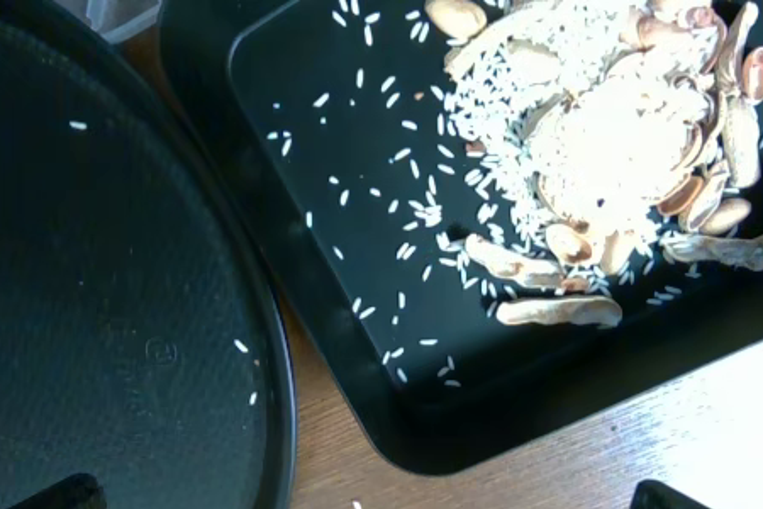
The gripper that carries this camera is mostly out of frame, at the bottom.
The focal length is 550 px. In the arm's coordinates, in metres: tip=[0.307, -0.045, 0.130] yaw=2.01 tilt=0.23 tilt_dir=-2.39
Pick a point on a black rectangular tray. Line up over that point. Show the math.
Black rectangular tray: at (256, 56)
Going straight down, the gripper lands at: (389, 321)
Error right in the picture ≈ -0.050 m
Error up in the picture ≈ 0.102 m
Picture right, in the arm's axes = (cos(yaw), sin(yaw)) = (cos(2.01), sin(2.01)) = (-0.425, 0.905)
Picture up, in the arm's axes = (-sin(yaw), cos(yaw)) = (-0.905, -0.425)
Move = error right × picture right + error up × picture up = -0.050 × (-0.425, 0.905) + 0.102 × (-0.905, -0.425) = (-0.071, -0.089) m
New position = tip + move = (0.307, -0.045) + (-0.071, -0.089) = (0.236, -0.134) m
Distance to move = √((-0.071)² + (-0.089)²) = 0.114 m
Lined up before moving (within 0.02 m)? 0.114 ≥ 0.02, so no
